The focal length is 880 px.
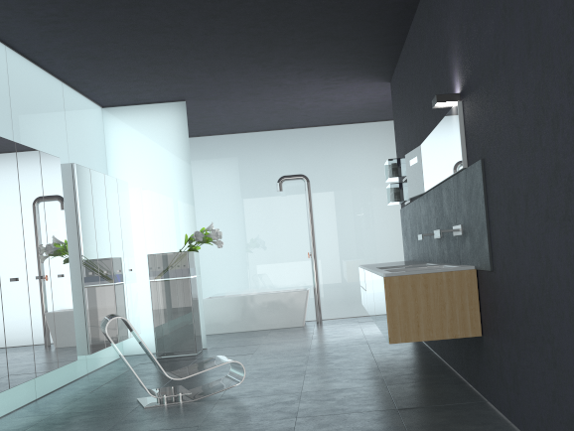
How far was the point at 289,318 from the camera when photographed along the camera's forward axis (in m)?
16.0

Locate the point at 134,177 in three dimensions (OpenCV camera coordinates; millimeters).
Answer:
(-2296, -572, 13529)

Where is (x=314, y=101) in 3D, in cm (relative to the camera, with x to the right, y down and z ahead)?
(46, -186, 1455)

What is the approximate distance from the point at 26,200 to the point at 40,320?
1.16 m

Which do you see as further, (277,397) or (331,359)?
(331,359)

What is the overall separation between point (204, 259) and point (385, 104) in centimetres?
475

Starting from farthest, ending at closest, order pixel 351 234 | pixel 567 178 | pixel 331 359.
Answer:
1. pixel 351 234
2. pixel 331 359
3. pixel 567 178

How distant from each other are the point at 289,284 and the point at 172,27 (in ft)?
28.0

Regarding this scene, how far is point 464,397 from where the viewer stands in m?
7.12

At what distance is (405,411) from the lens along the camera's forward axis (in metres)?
6.78

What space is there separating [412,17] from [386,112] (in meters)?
6.60

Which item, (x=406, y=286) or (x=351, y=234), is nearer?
(x=406, y=286)

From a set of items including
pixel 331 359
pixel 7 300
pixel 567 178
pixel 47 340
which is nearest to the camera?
pixel 567 178

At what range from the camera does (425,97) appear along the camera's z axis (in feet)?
30.4

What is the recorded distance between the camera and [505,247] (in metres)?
5.68

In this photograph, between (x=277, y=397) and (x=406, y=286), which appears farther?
(x=277, y=397)

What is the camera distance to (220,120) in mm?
15737

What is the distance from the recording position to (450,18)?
7225mm

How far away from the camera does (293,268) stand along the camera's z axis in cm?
1719

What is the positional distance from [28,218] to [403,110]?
17.4 feet

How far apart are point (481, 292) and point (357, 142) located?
35.0ft

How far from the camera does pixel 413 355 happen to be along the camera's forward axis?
33.7ft

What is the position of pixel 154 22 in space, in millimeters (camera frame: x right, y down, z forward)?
(-1345, -1966, 9188)
